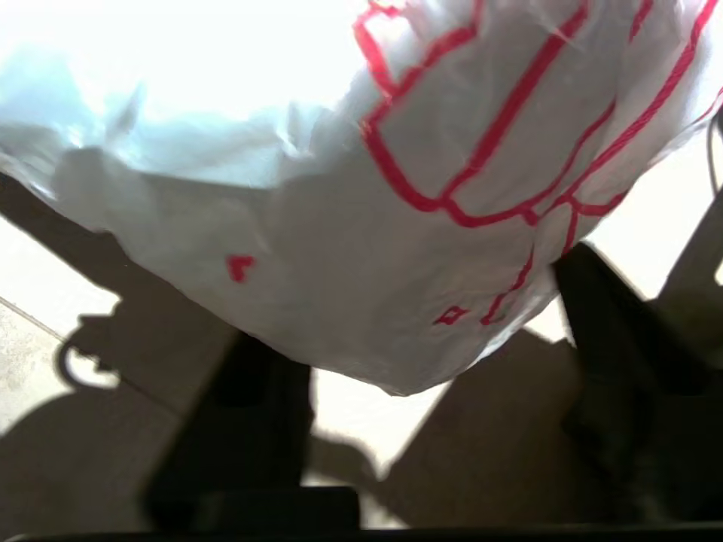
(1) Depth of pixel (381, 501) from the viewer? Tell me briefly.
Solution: About 14.4 inches.
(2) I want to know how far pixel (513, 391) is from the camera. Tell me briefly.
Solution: 15.9 inches or so.
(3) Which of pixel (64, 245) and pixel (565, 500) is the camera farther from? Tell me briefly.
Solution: pixel (565, 500)
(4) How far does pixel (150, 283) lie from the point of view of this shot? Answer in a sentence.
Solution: It's about 12.6 inches away.
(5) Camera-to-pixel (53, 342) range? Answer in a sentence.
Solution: It's 12.0 inches away.
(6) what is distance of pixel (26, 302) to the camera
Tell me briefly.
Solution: 11.9 inches.
